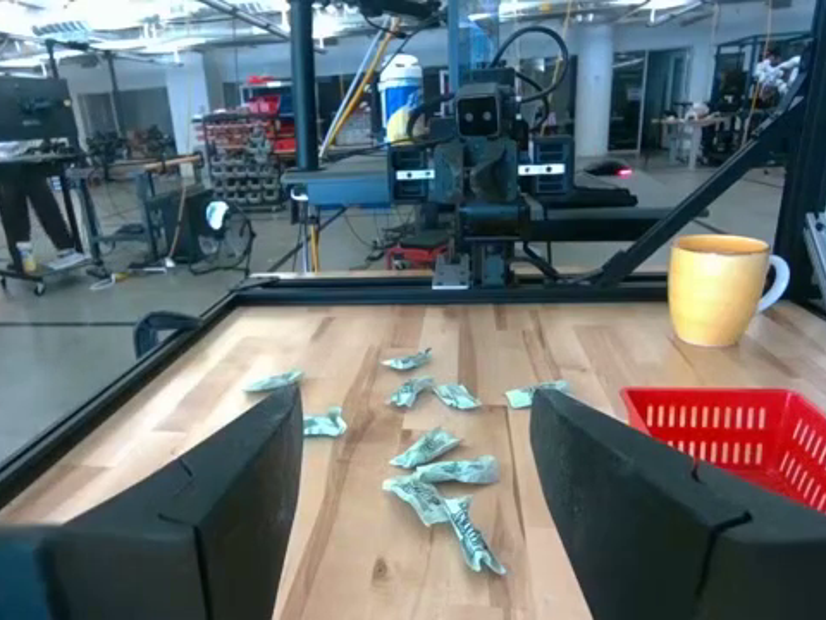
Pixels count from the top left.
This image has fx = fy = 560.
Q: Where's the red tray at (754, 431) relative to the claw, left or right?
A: right
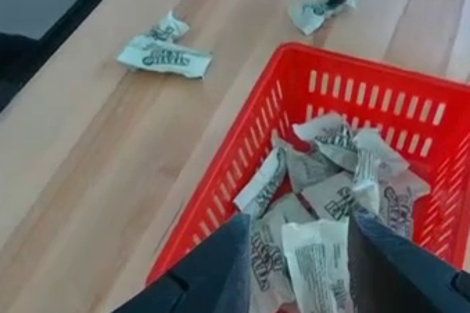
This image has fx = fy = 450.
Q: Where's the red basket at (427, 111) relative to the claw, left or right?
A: right
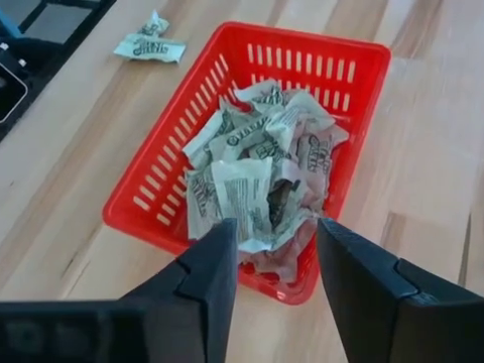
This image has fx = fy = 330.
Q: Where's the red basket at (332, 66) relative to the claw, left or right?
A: right
